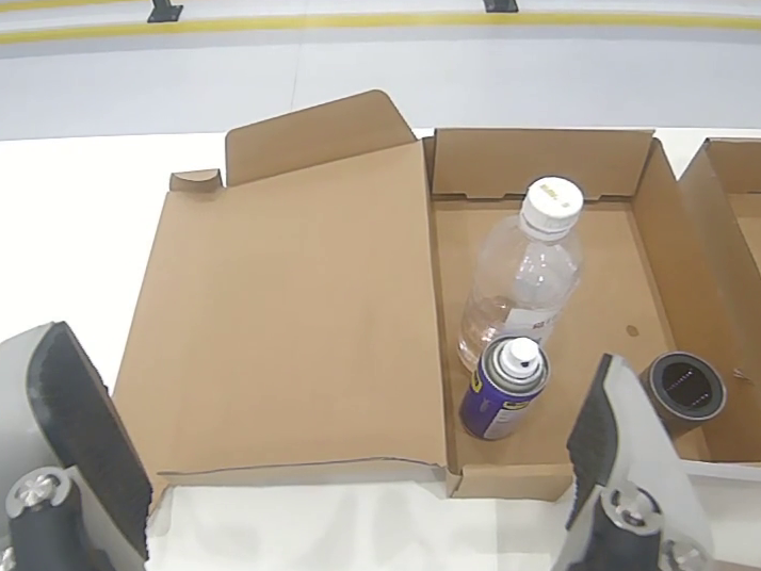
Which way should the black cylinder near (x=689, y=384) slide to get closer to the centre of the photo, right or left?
left

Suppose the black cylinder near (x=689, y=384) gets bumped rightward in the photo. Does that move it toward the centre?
no

